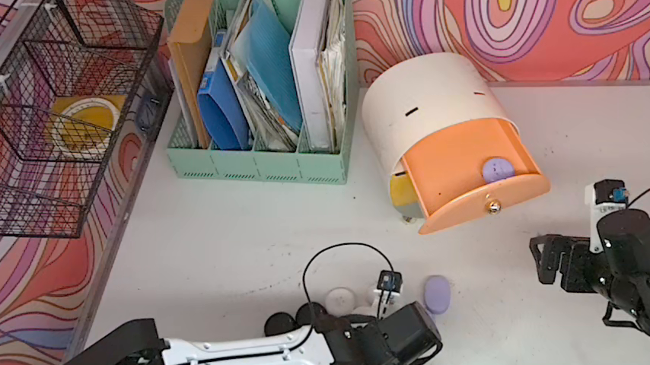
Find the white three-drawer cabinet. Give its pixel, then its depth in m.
(406, 103), 0.921 m
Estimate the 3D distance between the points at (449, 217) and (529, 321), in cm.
27.1
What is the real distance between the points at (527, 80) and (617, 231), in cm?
69.4
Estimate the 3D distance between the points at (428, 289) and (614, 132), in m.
0.53
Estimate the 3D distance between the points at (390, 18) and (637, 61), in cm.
55.7
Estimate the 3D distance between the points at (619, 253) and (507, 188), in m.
0.20
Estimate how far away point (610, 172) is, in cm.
109.2
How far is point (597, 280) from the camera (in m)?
0.68
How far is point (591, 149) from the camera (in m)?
1.12
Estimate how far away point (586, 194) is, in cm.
73.8
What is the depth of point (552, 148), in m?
1.12
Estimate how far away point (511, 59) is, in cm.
121.8
